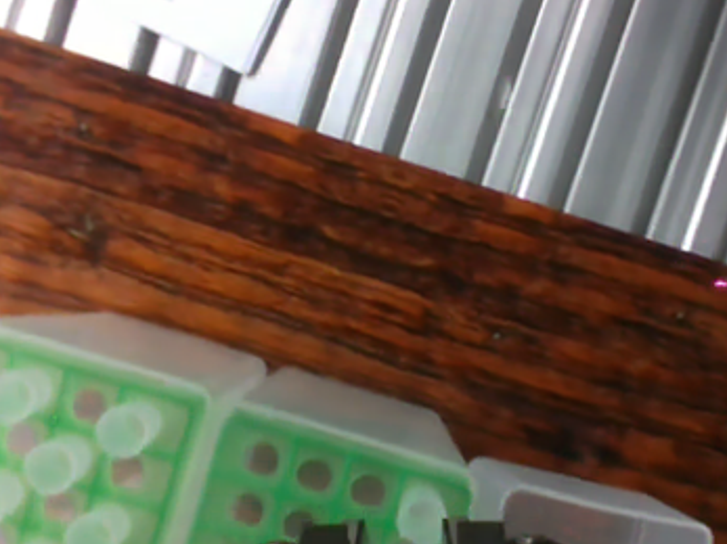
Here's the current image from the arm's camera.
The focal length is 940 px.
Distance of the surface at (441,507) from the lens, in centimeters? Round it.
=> about 29 cm
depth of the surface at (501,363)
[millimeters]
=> about 427 mm
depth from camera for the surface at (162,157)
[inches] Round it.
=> about 17 in
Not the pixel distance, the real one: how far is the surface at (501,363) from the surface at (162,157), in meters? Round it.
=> about 0.18 m
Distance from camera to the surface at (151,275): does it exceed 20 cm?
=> yes
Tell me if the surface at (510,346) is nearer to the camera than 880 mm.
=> yes
